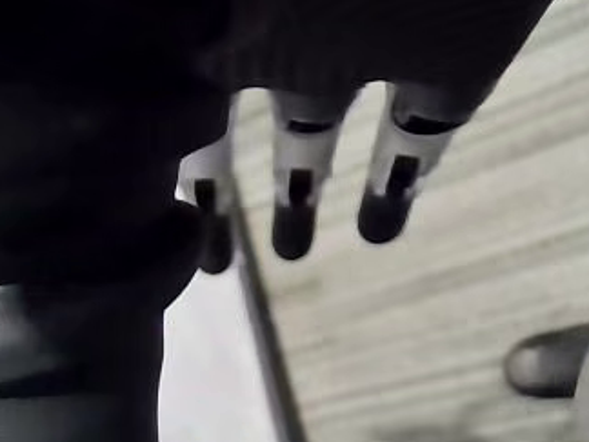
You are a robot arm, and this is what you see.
* **the point at (140, 406) distance from lens (cm):** 6.5
* **the point at (246, 39) depth (from camera) (cm):** 7.2
* **the point at (413, 144) z distance from camera (cm):** 14.8
* **the point at (553, 350) observed depth (cm):** 54.4
* **the point at (348, 391) distance from lens (cm):** 60.6
* **Euclidean distance the point at (553, 350) to the point at (524, 133) (cm):** 21.8
* **viewer distance to the point at (540, 153) (cm):** 59.0
* **the point at (524, 133) depth estimate (cm):** 60.0
